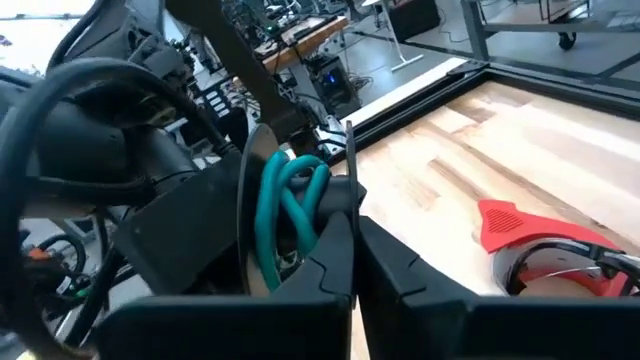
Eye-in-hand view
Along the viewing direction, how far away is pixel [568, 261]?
9.7 inches
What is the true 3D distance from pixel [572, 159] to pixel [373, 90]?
110.6 inches
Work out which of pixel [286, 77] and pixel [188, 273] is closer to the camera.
pixel [188, 273]
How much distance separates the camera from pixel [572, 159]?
14.7 inches
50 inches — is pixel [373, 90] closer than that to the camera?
nope
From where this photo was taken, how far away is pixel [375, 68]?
139.5 inches
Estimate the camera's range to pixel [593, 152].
14.5 inches
